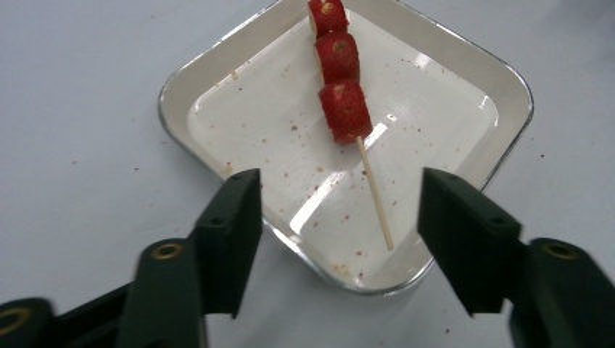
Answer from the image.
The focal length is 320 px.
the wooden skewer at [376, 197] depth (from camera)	15.2 centimetres
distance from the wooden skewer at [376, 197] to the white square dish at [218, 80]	10.9 centimetres
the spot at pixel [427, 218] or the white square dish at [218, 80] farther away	The white square dish at [218, 80]
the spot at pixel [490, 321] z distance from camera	13.3 centimetres
